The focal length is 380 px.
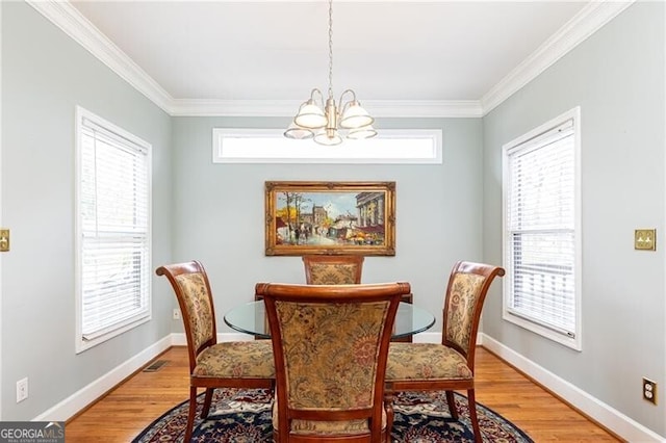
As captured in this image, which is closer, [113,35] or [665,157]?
[665,157]

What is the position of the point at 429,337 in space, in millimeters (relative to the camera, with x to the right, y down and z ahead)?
(1035, 1248, 4035)

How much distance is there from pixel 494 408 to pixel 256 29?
121 inches

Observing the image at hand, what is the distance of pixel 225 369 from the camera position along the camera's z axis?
202 cm

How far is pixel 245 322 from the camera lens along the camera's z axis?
206cm

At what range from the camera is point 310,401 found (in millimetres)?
1441

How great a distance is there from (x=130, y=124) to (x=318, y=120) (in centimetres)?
202

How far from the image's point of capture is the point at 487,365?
11.2 ft

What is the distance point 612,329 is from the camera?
2.25 m

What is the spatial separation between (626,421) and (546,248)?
4.08 ft

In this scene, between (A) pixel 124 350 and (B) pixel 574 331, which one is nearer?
(B) pixel 574 331

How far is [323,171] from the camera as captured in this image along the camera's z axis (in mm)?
4023

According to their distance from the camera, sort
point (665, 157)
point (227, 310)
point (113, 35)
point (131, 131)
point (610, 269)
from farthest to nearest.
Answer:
point (227, 310)
point (131, 131)
point (113, 35)
point (610, 269)
point (665, 157)

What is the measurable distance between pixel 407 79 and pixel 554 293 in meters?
2.17

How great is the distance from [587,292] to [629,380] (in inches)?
21.5

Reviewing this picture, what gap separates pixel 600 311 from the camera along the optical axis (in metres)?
2.35

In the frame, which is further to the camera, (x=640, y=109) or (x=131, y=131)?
(x=131, y=131)

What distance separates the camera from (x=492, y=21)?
2.51 meters

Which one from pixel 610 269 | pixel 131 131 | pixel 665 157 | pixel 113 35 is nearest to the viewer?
pixel 665 157

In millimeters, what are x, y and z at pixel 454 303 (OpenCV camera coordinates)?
(752, 507, 2328)

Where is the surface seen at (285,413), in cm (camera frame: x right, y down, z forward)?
(-18, 74, 145)

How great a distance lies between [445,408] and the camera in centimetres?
255

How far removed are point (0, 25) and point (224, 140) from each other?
2218mm
